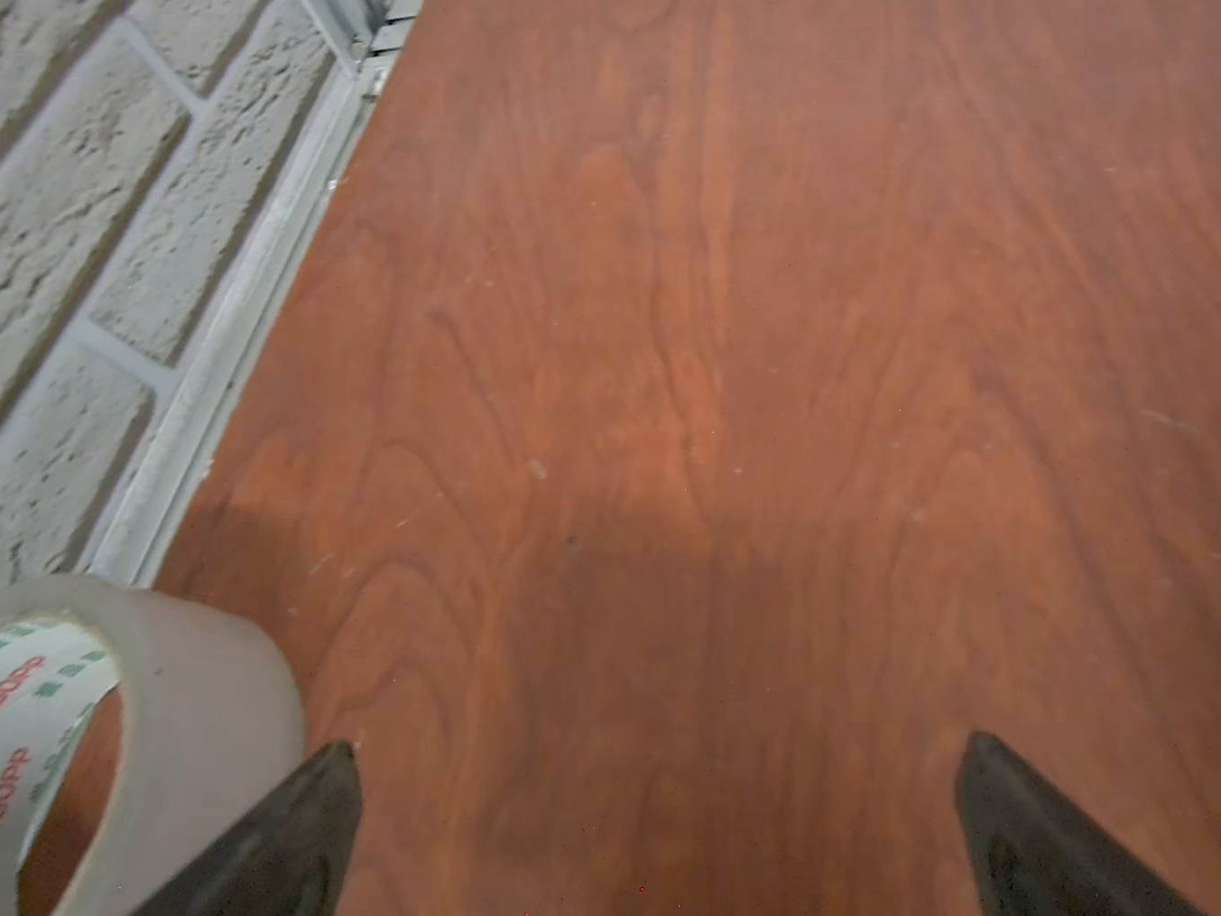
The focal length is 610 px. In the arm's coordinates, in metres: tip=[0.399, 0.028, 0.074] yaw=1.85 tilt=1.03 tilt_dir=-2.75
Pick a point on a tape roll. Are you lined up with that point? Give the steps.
Tape roll: pixel (202, 682)
Where the gripper would land if lowered straight down: (711, 773)
Offset right in the image ~ -0.123 m
Offset up in the image ~ 0.019 m
Image right, in the arm's axes = (cos(yaw), sin(yaw)) = (cos(1.85), sin(1.85)) = (-0.276, 0.961)
Image up, in the arm's axes = (-sin(yaw), cos(yaw)) = (-0.961, -0.276)
Move = offset right * image right + offset up * image up = -0.123 * (-0.276, 0.961) + 0.019 * (-0.961, -0.276) = (0.016, -0.123) m
Goal = tip + move = (0.399, 0.028) + (0.016, -0.123) = (0.415, -0.095) m
Length of the move = sqrt(0.016**2 + (-0.123)**2) = 0.124 m
Lined up (within 0.02 m)? 0.124 >= 0.02, so no
